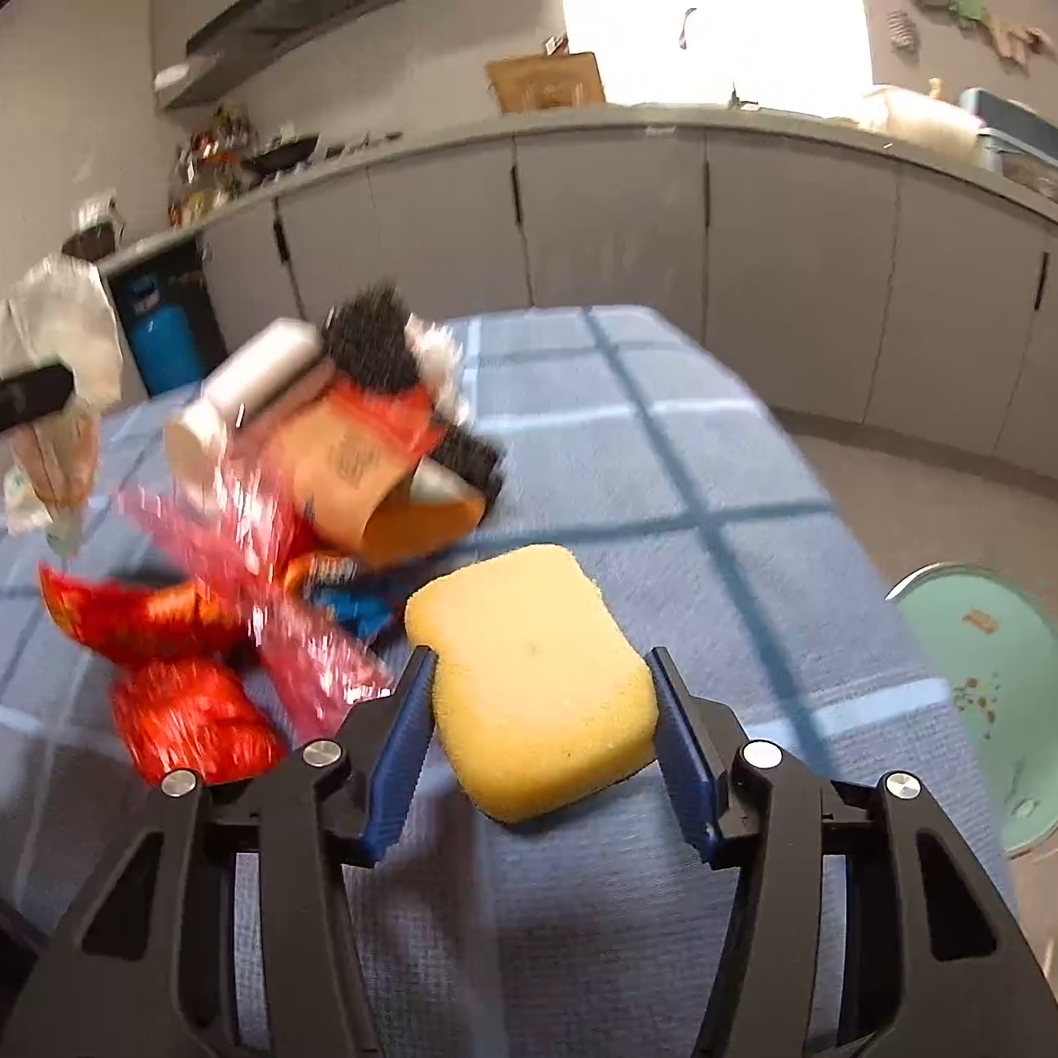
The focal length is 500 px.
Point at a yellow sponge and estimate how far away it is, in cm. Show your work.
Pixel: (542, 696)
Edges: (435, 716), (628, 643)
Span in the image = √((628 - 435)² + (716 - 643)²) = 206 px
Actual span ≈ 4.9 cm
Depth = focal length × actual span / span in the image = 500 × 4.9 / 206 = 11.9 cm
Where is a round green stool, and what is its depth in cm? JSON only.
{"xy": [953, 615], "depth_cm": 29.2}
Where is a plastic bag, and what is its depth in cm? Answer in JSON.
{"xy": [234, 548], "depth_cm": 15.8}
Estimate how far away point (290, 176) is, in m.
1.055
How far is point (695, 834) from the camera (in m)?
0.072
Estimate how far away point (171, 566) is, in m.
0.227
